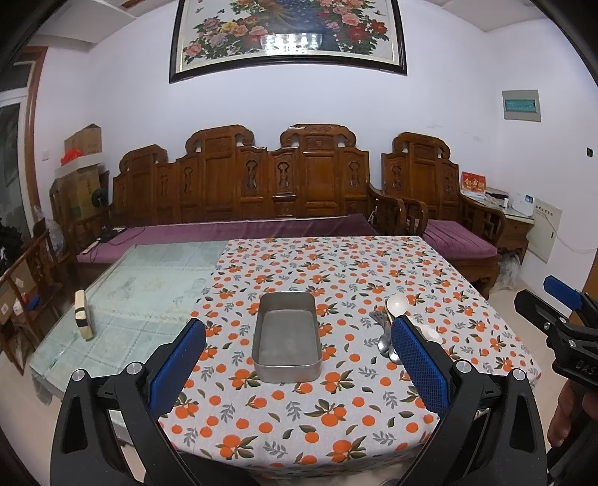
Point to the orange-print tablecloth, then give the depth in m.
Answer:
(336,404), 0.322 m

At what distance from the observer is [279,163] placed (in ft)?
4.835

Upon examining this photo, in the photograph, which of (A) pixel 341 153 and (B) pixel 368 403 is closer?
(B) pixel 368 403

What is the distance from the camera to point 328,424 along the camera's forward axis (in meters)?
0.288

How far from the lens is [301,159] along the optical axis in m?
1.468

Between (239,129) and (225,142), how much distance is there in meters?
0.132

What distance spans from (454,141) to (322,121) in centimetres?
110.4

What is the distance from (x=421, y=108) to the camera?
1312mm

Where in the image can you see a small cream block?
[83, 316]

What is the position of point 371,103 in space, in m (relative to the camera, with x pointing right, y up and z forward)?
(0.524, 1.084, 1.330)

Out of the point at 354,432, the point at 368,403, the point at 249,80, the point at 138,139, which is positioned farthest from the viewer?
the point at 138,139

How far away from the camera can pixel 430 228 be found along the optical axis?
4.213 ft

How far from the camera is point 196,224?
1490mm

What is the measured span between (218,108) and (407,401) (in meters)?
1.829

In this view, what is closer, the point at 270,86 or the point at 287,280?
the point at 287,280

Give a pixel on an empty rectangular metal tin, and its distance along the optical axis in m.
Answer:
(287, 338), 0.461 m

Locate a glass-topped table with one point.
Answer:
(150,284)

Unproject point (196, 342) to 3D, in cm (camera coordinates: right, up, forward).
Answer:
(-5.0, -4.2, 9.8)

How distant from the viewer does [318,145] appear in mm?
1443

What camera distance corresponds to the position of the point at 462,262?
3.407 feet

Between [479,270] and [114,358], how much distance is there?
66.10 inches
